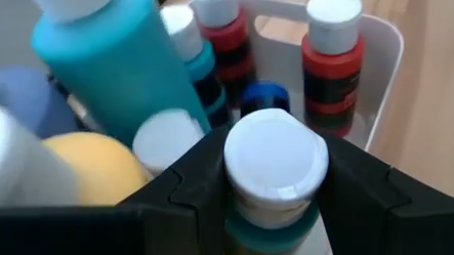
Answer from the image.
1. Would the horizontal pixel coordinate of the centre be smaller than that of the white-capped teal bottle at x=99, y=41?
no
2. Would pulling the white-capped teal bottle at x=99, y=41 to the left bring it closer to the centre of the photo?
no
